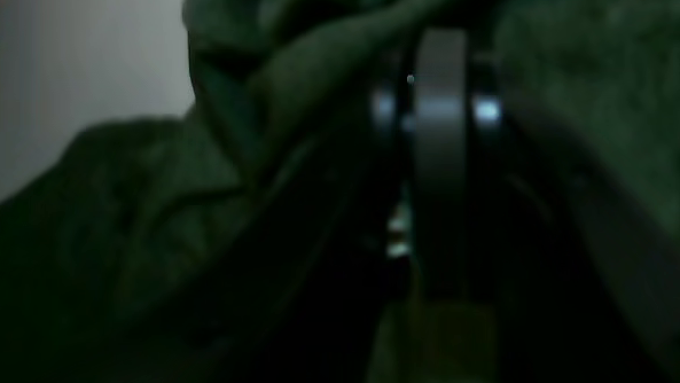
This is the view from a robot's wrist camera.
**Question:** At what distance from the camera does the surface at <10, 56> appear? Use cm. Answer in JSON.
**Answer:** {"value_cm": 51.5}

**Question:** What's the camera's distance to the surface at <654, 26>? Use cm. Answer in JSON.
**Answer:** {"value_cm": 12.6}

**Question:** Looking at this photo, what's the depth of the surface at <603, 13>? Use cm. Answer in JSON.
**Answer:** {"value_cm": 13.6}

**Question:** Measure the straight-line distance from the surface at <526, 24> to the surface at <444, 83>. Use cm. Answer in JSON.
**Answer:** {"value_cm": 6.8}

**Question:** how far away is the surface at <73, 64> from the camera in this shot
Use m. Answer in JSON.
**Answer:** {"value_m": 0.406}

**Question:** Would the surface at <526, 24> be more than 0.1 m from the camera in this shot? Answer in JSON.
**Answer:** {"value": true}

